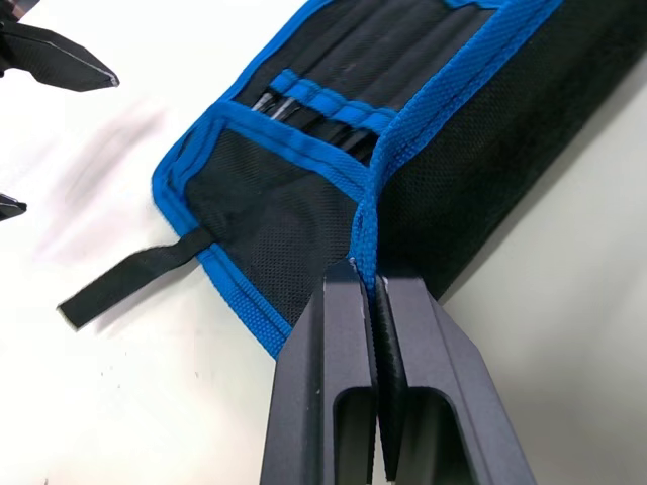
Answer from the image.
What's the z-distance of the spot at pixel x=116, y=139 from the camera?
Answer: Around 10.0 in.
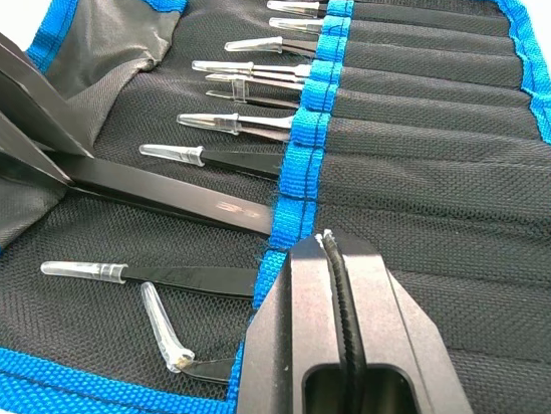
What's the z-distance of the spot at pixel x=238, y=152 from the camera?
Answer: Around 5.4 in.
